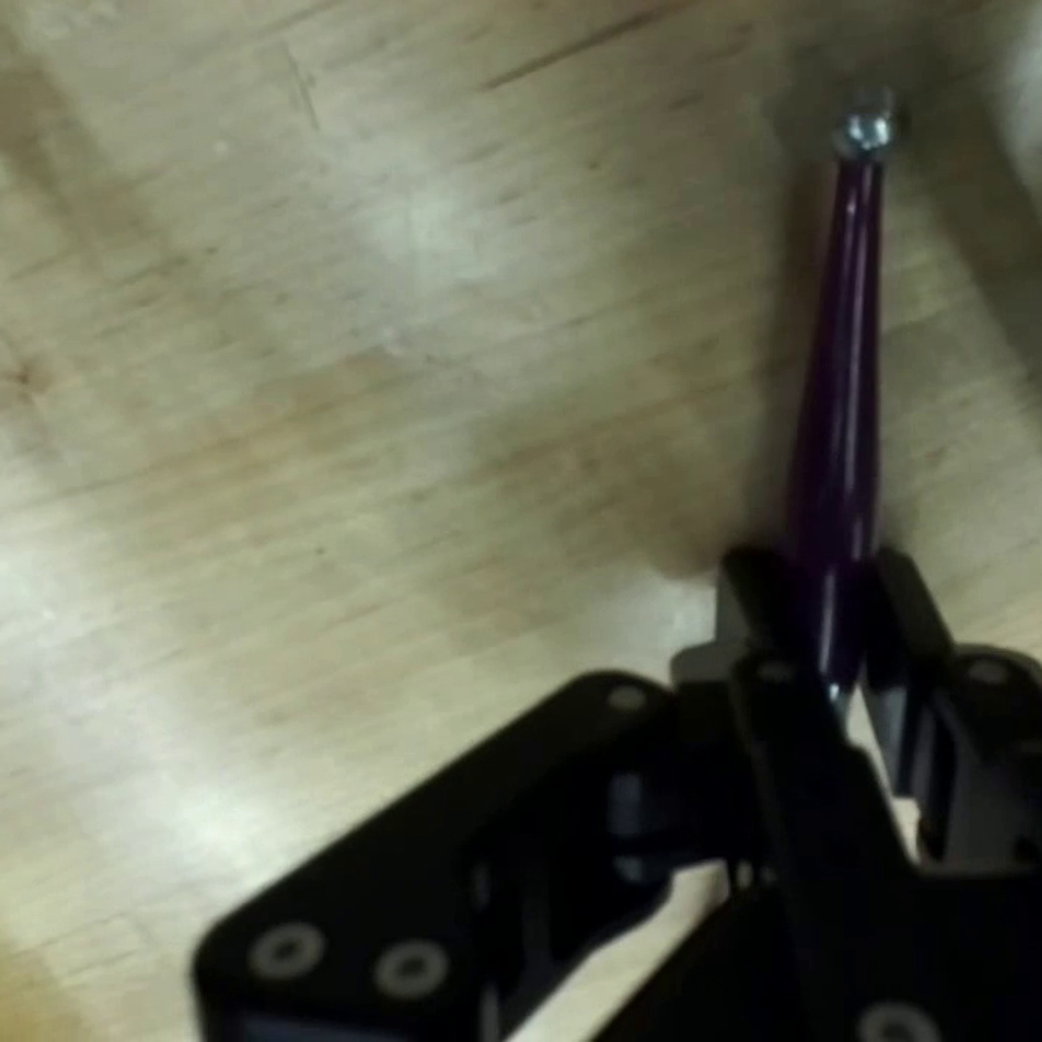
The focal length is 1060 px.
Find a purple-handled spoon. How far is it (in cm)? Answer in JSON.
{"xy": [838, 424], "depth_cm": 15.1}
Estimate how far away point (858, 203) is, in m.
0.145
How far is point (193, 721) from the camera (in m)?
0.178
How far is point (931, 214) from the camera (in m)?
0.150
